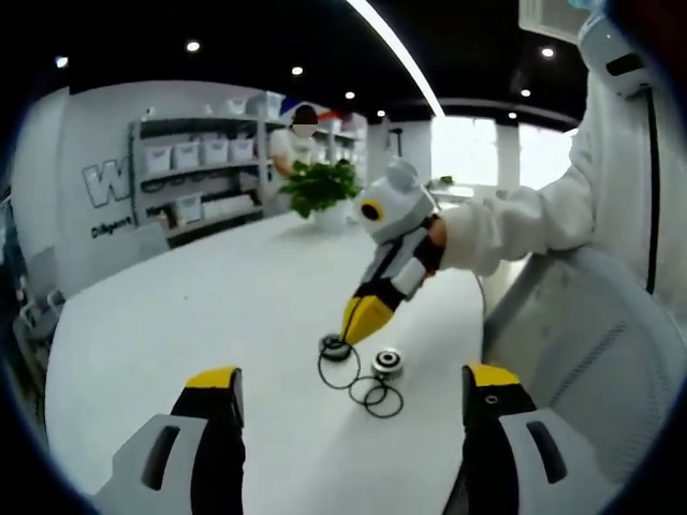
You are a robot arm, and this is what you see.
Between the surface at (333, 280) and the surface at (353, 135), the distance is 4.149m.
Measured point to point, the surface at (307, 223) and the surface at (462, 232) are 0.968m apart.
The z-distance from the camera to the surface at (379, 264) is 0.252m.
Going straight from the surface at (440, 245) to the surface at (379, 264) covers 0.072m.
